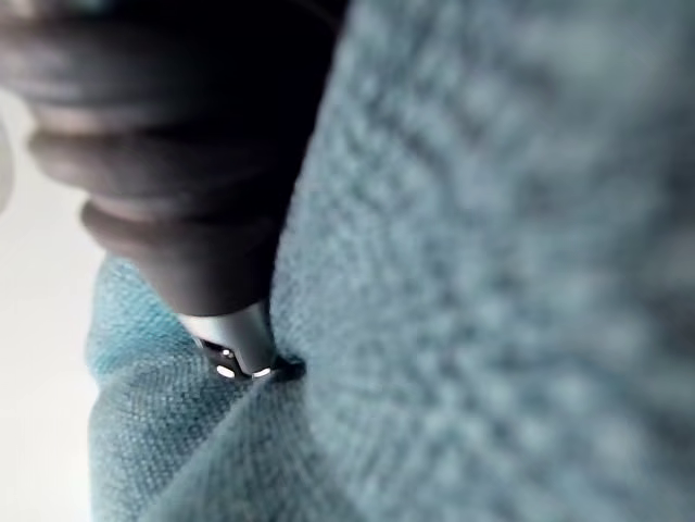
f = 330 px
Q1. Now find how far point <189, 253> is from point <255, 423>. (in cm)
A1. 4.2 cm

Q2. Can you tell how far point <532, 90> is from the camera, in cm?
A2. 3.9 cm

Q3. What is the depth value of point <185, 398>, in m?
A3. 0.089 m

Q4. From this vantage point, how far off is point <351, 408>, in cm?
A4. 6.5 cm

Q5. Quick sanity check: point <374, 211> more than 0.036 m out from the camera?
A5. yep

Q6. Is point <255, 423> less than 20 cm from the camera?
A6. yep

